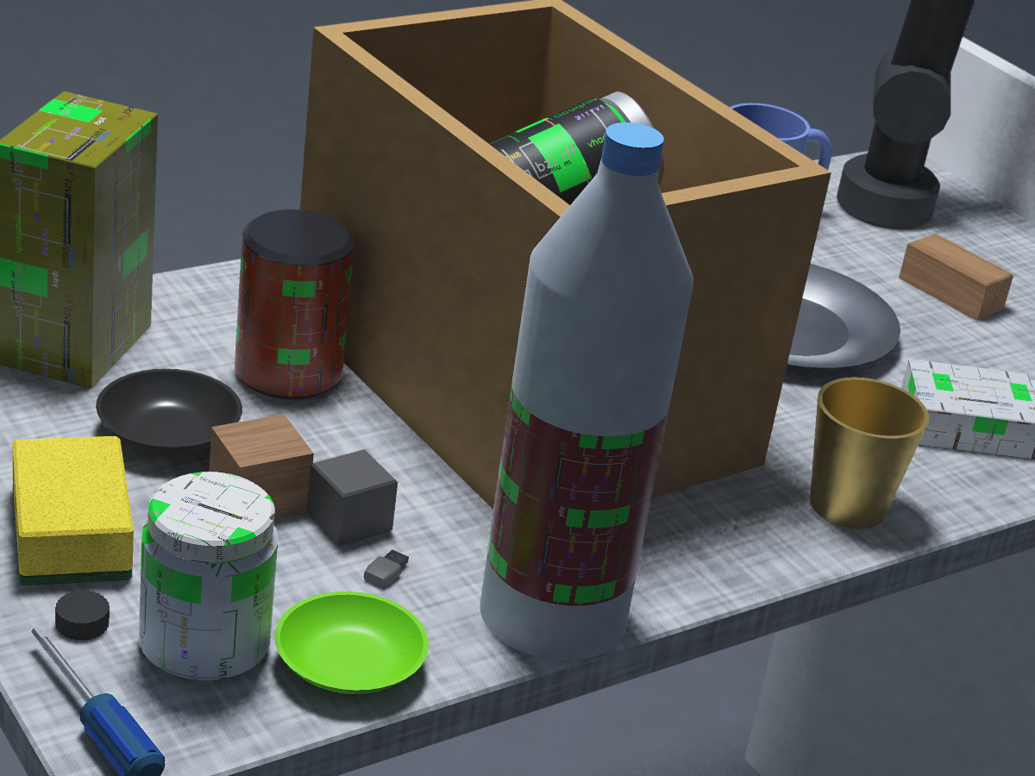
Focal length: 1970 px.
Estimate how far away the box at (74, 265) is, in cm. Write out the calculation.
Real size ≈ 19.1 cm
Edge pixels: (70, 383), (80, 95)
Apparent size = √((80 − 70)² + (383 − 95)²) = 288 px
Depth = focal length × real size ÷ apparent size = 1970 × 19.1 ÷ 288 = 130.6 cm
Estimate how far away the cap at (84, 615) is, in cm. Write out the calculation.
Real size ≈ 2.9 cm
Edge pixels: (55, 615), (109, 615)
Apparent size = 109 − 55 = 54 px
Depth = focal length × real size ÷ apparent size = 1970 × 2.9 ÷ 54 = 105.8 cm
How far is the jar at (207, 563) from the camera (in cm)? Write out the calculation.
Real size ≈ 11.4 cm
Edge pixels: (200, 680), (214, 471)
Apparent size = √((214 − 200)² + (680 − 471)²) = 209 px
Depth = focal length × real size ÷ apparent size = 1970 × 11.4 ÷ 209 = 107.5 cm
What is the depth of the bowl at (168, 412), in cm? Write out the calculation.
Real size ≈ 9.2 cm
Edge pixels: (97, 412), (241, 412)
Apparent size = 241 − 97 = 144 px
Depth = focal length × real size ÷ apparent size = 1970 × 9.2 ÷ 144 = 125.9 cm
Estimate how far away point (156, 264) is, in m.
3.048
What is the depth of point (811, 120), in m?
3.859
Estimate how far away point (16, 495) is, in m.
1.144
